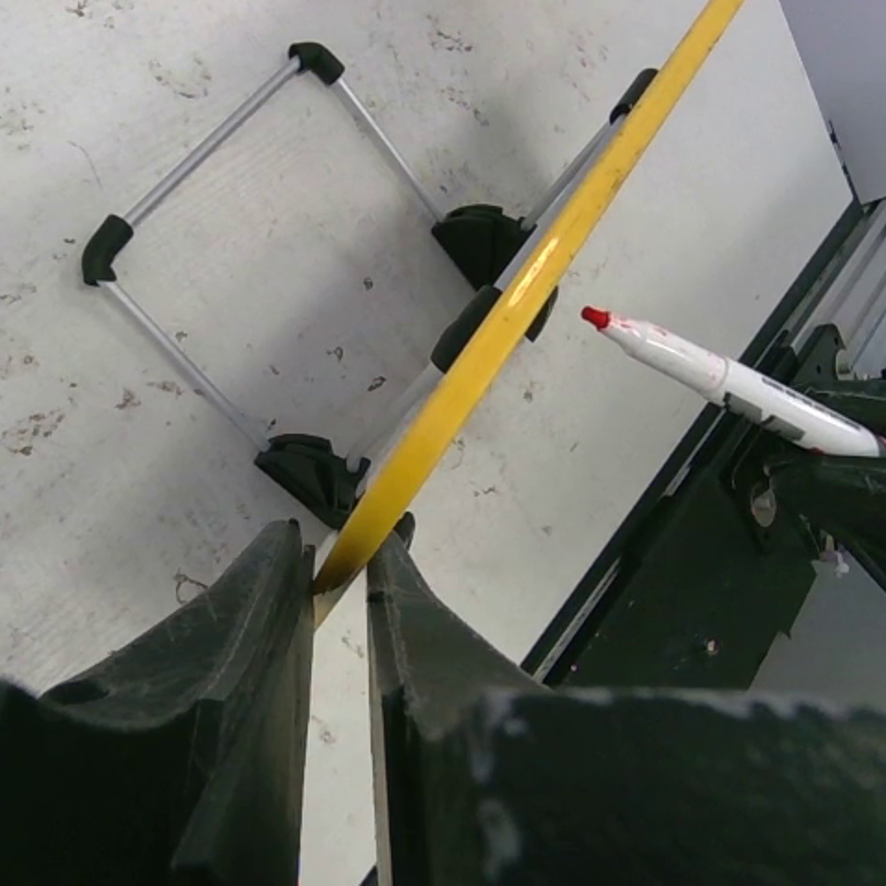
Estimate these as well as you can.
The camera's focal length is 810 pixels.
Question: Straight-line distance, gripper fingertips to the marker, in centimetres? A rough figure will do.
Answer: approx. 9 centimetres

